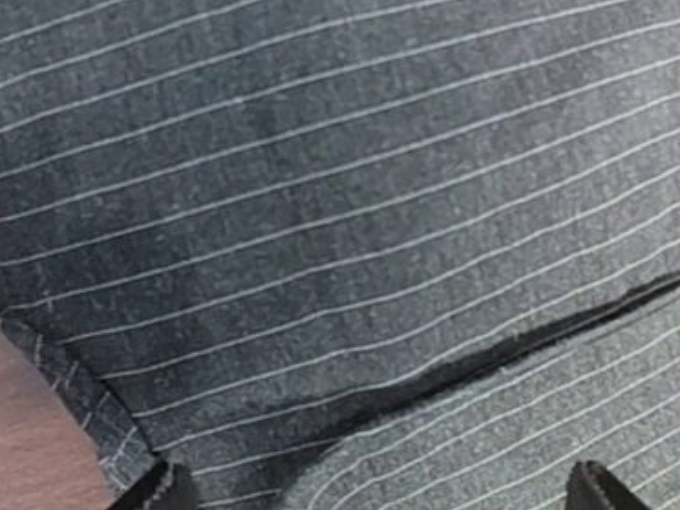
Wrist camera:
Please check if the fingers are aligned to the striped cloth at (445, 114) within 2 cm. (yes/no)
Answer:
No
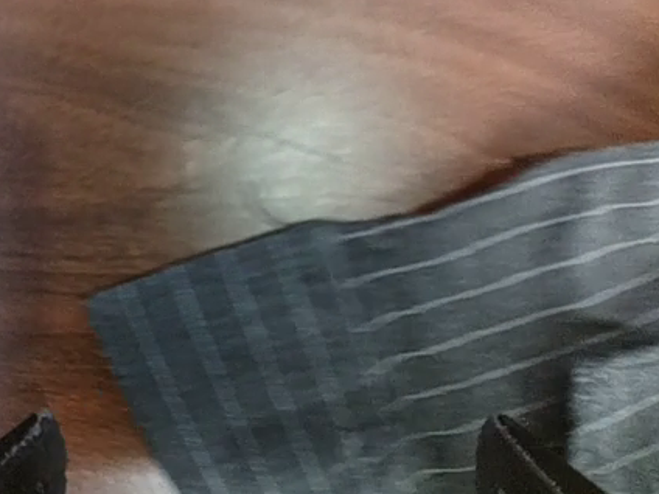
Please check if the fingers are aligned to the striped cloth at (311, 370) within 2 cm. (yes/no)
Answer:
Yes
